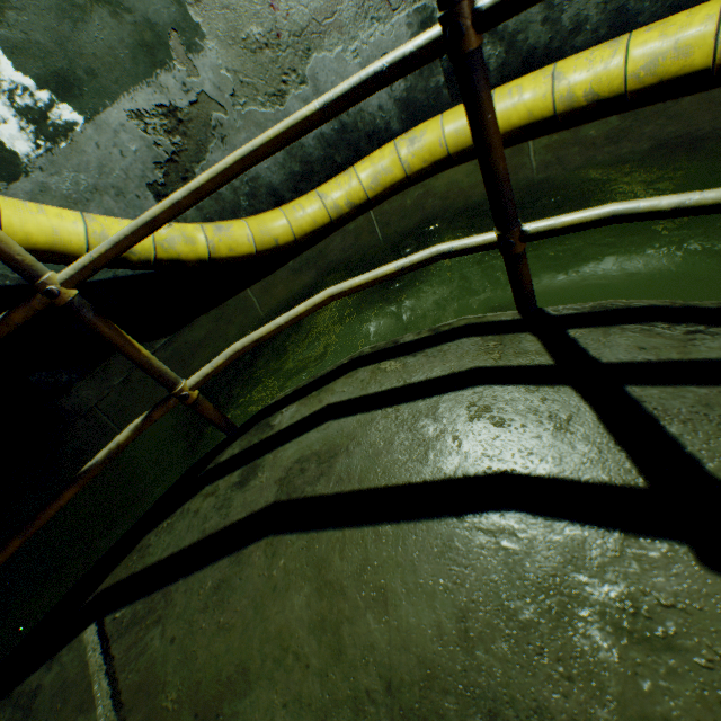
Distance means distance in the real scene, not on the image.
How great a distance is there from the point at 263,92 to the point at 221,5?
65cm

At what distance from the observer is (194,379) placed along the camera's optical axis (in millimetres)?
1242

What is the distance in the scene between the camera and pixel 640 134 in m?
2.74

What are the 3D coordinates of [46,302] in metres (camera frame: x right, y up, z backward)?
(-0.84, 0.16, -0.96)

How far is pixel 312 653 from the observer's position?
75 centimetres

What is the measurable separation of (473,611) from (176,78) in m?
4.42

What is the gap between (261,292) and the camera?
160 inches

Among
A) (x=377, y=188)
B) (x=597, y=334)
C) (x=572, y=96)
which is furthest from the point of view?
(x=377, y=188)

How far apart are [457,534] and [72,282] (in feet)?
3.81

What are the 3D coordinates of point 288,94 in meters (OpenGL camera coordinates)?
(-0.70, 2.61, -3.54)

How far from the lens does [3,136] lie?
2943 millimetres

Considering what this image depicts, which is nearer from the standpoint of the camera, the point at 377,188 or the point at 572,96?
the point at 572,96

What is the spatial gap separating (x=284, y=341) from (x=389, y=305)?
41.9 inches

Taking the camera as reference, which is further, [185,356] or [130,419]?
[185,356]

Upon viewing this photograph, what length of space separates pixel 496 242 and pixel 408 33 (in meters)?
3.41

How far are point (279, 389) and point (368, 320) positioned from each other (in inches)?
40.0

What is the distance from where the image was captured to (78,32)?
2908 mm

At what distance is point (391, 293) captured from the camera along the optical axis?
332cm

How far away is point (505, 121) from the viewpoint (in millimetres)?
3146

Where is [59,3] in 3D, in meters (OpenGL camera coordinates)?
(-2.33, 2.76, -2.79)

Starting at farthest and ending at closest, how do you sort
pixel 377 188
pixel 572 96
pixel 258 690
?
pixel 377 188 → pixel 572 96 → pixel 258 690

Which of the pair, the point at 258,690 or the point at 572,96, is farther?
the point at 572,96

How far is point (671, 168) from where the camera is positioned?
249 cm
